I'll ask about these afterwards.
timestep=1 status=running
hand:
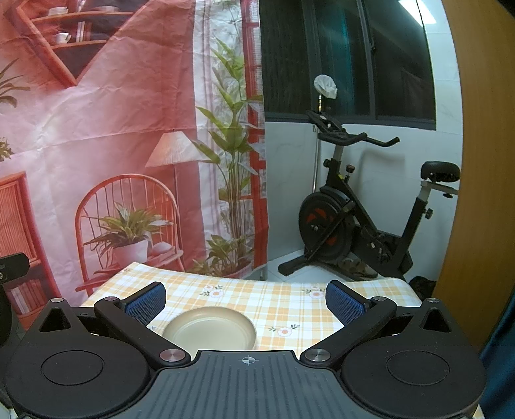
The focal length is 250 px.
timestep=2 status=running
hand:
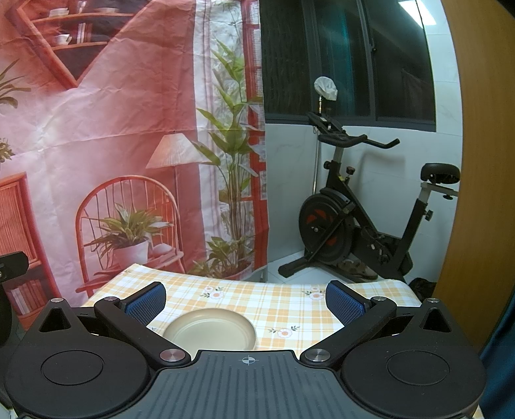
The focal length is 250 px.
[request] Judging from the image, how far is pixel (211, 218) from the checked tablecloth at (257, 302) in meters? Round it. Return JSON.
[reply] {"value_m": 0.5}
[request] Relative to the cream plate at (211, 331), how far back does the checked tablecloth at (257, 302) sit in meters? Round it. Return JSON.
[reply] {"value_m": 0.1}
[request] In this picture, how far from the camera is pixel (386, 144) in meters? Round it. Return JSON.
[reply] {"value_m": 1.3}
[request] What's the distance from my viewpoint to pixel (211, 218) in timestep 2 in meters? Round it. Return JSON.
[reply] {"value_m": 1.1}
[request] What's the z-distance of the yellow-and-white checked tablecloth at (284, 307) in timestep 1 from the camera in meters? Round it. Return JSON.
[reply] {"value_m": 0.6}
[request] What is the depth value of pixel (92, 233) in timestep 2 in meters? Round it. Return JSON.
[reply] {"value_m": 0.7}
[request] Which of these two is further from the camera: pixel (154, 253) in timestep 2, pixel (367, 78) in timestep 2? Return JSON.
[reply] {"value": "pixel (367, 78) in timestep 2"}
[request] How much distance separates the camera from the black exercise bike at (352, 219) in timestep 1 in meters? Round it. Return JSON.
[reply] {"value_m": 1.4}
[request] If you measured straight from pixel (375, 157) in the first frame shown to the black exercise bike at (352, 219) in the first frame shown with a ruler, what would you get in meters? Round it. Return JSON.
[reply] {"value_m": 0.4}
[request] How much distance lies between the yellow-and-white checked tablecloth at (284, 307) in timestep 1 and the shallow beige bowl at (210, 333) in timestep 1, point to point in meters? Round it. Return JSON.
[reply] {"value_m": 0.2}
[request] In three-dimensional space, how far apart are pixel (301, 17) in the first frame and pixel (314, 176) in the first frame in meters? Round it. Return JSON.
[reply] {"value_m": 1.4}
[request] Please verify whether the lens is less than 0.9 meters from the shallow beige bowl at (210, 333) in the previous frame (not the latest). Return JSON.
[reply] {"value": true}
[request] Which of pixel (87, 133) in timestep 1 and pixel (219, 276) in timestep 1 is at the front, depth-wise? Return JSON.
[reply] {"value": "pixel (87, 133) in timestep 1"}
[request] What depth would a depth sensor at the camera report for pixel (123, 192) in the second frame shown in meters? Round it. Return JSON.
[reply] {"value_m": 0.8}
